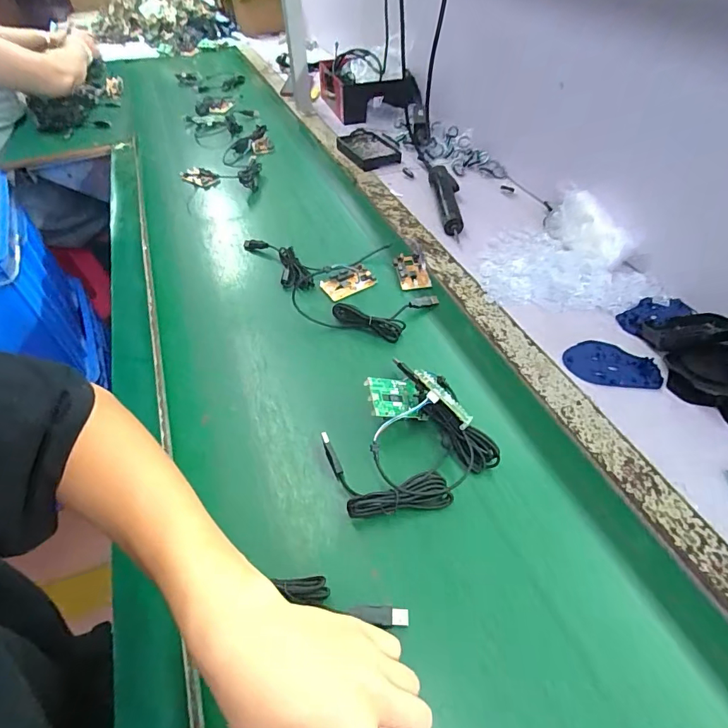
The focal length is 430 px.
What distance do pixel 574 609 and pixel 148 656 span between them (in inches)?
13.49

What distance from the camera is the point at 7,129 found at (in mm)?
1255

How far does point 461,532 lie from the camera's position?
407 millimetres

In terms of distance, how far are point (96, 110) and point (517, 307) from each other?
1425 mm

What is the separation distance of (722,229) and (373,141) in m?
0.821

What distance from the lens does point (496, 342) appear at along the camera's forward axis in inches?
22.28

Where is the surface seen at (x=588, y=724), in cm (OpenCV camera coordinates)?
(16.2, 26.1, 31.2)

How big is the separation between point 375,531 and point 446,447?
119 mm

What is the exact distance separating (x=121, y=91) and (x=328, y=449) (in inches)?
62.86

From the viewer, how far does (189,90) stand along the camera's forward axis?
1497 millimetres

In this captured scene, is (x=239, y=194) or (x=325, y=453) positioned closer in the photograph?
(x=325, y=453)

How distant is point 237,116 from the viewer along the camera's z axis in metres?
1.222

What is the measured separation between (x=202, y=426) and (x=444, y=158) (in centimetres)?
80.2

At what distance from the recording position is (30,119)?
1.367 metres

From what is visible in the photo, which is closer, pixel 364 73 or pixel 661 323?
pixel 661 323

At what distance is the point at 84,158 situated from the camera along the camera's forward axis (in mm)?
1112

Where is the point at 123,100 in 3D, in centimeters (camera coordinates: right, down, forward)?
(-77.5, -84.8, 138.5)

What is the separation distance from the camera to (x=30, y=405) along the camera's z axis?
0.950 ft

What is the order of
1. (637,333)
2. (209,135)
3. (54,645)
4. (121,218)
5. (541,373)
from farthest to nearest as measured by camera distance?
1. (209,135)
2. (121,218)
3. (637,333)
4. (541,373)
5. (54,645)

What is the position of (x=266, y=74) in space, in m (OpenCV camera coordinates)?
(-0.374, -1.107, 1.646)

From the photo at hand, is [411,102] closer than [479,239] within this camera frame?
No

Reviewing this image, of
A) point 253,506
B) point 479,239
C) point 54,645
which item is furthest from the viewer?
point 479,239

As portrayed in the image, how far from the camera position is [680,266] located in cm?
105.6
